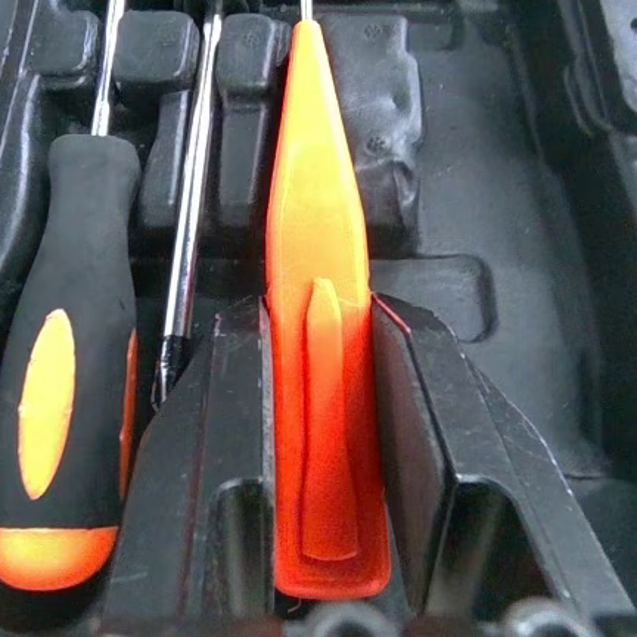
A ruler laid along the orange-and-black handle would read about 7.7 cm.
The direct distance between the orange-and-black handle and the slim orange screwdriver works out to 4.0 cm.
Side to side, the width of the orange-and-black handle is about 2.1 cm.
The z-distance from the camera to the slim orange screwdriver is 8.6 cm.
